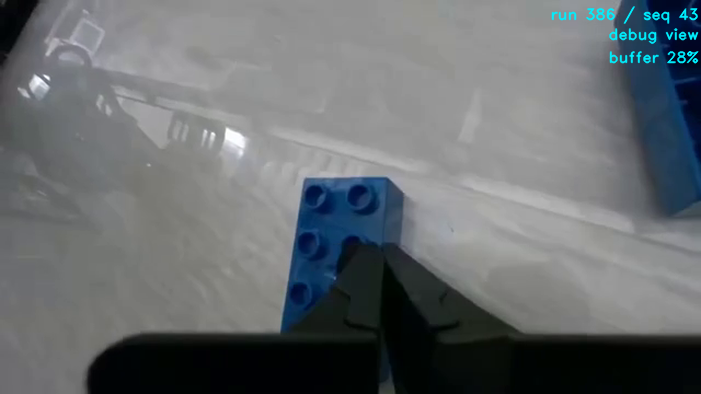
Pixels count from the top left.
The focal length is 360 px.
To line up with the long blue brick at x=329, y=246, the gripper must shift left.
